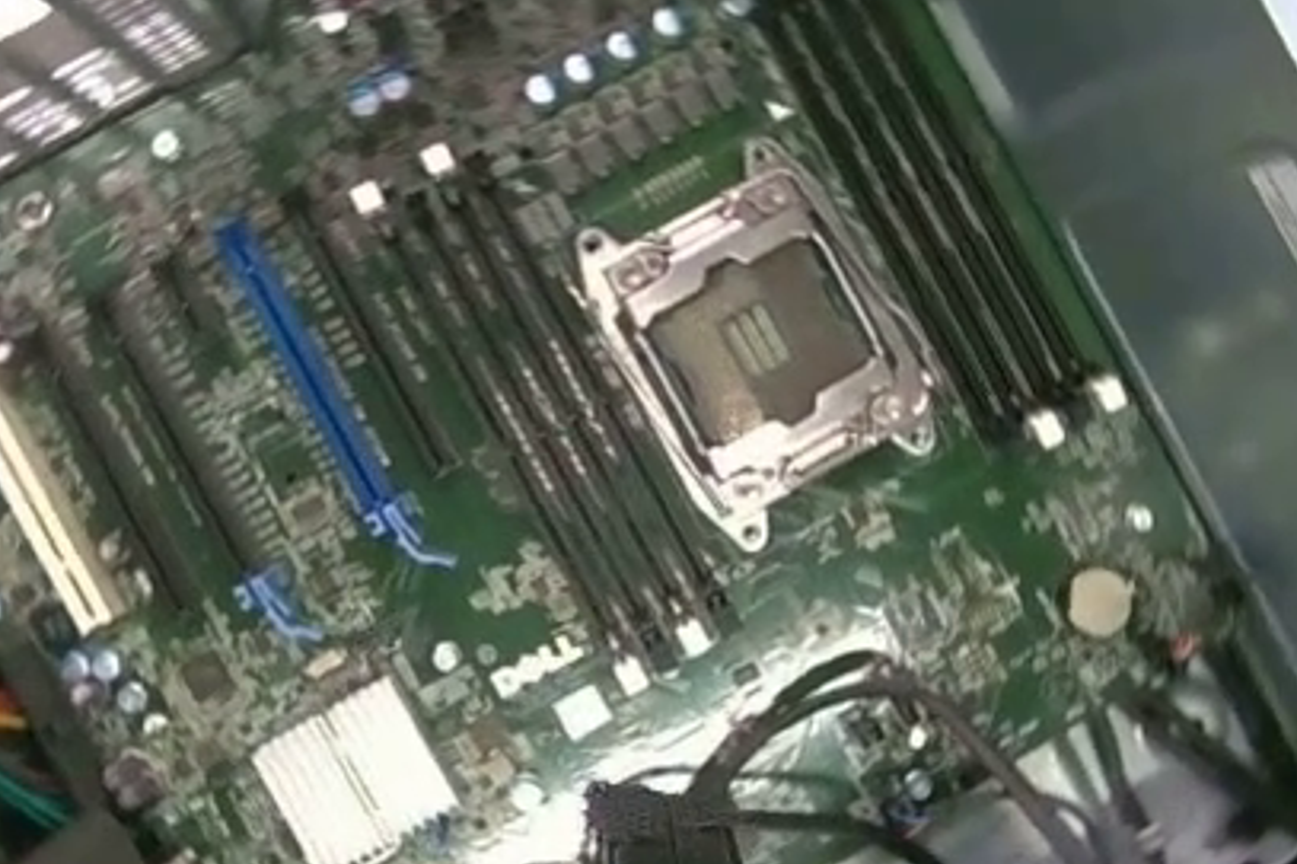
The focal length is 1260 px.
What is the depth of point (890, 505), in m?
0.365
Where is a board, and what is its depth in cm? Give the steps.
Location: (572, 55)
Opposite edges: (75, 694), (992, 135)
Size in the image = √((992 - 75)² + (694 - 135)²) = 1074 px
Physical size ≈ 30.5 cm
Depth = focal length · physical size / size in the image = 1260 · 30.5 / 1074 = 35.8 cm
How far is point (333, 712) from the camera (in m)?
0.352
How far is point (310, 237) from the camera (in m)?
0.347
